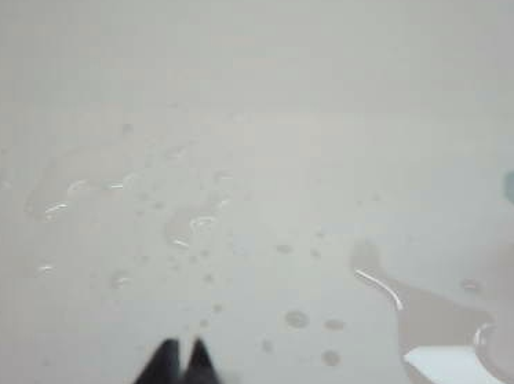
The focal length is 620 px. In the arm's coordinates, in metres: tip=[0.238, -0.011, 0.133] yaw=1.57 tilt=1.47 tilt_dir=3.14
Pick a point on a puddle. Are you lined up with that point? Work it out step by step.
Puddle: at (454, 362)
Spot straight below the gripper: below the picture
Gap right in the picture ≈ 0.091 m
Gap up in the picture ≈ 0.082 m
Picture right, in the arm's axes = (cos(yaw), sin(yaw)) = (cos(1.57), sin(1.57)) = (0.001, 1.000)
Picture up, in the arm's axes = (-sin(yaw), cos(yaw)) = (-1.000, 0.001)
Move = gap right · picture right + gap up · picture up = 0.091 · (0.001, 1.000) + 0.082 · (-1.000, 0.001) = (-0.082, 0.091) m
Goal = tip + move = (0.238, -0.011) + (-0.082, 0.091) = (0.156, 0.080) m
Length of the move = √((-0.082)² + 0.091²) = 0.122 m
Lined up (within 0.02 m)? 0.122 ≥ 0.02, so no
